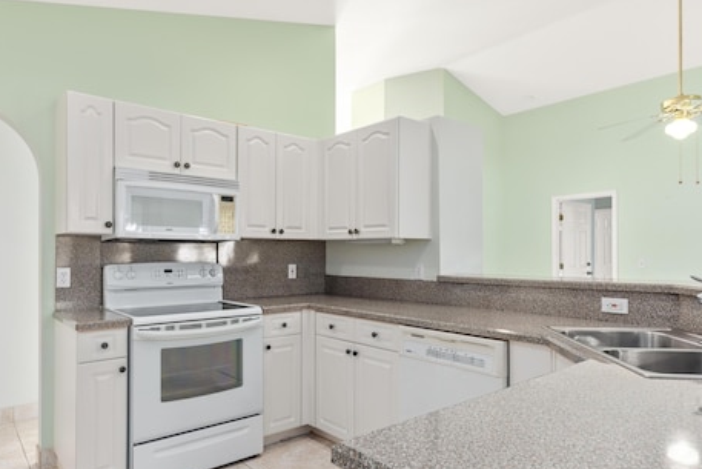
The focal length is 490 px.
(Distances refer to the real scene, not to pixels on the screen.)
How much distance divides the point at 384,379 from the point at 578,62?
500 centimetres

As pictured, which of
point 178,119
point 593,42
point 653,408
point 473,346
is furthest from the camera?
point 593,42

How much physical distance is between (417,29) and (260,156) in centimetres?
205

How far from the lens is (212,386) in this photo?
263 centimetres

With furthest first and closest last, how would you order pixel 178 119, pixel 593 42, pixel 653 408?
pixel 593 42
pixel 178 119
pixel 653 408

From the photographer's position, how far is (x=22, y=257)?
133 inches

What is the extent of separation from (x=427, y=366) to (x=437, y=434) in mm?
1625

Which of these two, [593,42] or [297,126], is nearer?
[297,126]

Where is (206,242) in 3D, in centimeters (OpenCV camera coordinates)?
(-99, 6, 329)

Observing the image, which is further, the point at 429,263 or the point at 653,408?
the point at 429,263

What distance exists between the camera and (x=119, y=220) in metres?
2.60

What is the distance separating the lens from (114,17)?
2995 millimetres

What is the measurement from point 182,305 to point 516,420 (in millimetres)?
2506

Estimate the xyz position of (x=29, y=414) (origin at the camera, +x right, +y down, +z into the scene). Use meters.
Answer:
(-2.31, 1.29, 3.36)

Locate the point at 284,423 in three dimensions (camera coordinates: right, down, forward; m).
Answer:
(-0.42, 1.19, 3.00)

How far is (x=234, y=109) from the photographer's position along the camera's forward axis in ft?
11.5

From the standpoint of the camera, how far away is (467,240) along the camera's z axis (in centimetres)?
336

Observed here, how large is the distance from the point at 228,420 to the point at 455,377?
129 centimetres

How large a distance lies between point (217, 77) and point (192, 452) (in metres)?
2.44

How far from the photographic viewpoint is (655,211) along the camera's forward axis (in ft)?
19.7

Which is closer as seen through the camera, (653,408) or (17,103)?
(653,408)

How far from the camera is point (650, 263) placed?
19.8 feet

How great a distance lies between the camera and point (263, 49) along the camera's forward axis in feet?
12.0
